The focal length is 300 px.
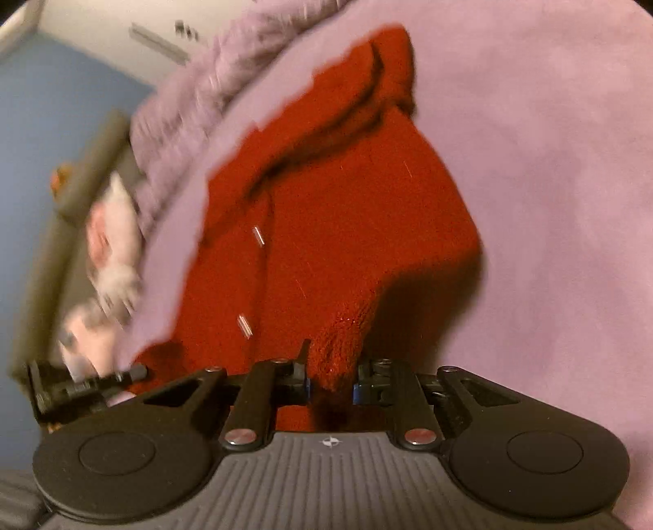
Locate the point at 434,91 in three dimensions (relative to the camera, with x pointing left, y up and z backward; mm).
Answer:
(-106, 189, -256)

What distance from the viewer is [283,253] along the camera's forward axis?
318 mm

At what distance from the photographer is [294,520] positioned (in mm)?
36

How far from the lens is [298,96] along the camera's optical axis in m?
0.45

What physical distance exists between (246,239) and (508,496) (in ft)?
1.27

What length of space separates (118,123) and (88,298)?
1.15 meters

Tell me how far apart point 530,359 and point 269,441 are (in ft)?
0.46

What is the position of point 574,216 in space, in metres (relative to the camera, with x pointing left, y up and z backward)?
(-0.144, 0.036, -0.135)

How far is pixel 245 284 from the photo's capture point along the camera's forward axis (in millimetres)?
348

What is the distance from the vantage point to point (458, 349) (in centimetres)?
16.3

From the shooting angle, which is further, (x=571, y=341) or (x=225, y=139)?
(x=225, y=139)

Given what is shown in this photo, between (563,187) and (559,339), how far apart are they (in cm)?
9.5

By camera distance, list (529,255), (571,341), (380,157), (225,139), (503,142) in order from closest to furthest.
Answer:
(571,341)
(529,255)
(503,142)
(380,157)
(225,139)

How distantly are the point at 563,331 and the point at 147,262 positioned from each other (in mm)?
1085

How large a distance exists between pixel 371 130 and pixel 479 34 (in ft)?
0.61

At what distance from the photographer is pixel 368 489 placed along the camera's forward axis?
43 millimetres

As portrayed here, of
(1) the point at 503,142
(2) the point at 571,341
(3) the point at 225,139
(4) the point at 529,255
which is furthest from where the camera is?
(3) the point at 225,139

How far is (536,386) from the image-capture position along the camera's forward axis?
122mm

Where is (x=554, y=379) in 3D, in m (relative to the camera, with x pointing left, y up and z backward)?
(-0.113, -0.052, -0.116)

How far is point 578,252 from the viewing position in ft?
0.42

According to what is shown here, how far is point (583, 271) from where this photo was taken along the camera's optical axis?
123 millimetres

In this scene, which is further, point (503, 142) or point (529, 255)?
point (503, 142)
